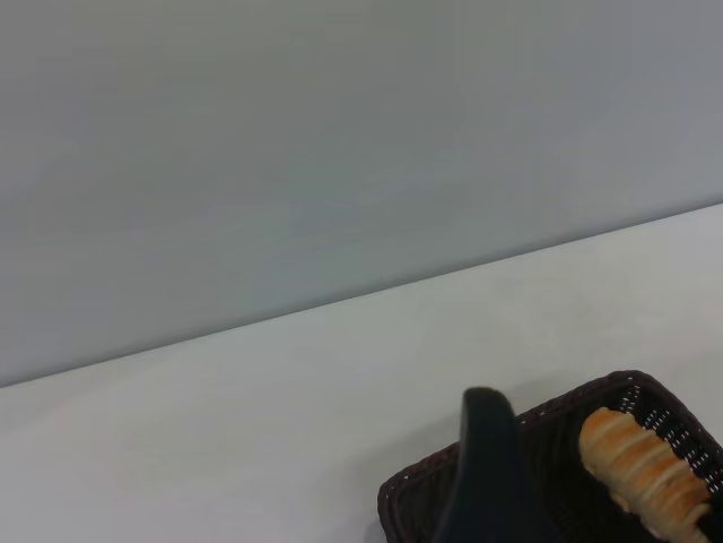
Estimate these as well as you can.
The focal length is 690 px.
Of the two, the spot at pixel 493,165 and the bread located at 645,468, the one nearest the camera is the bread located at 645,468.
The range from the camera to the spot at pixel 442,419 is 29.5 in.
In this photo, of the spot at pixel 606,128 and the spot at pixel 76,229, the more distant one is the spot at pixel 606,128.
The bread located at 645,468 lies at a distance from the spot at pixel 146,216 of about 20.2 in.
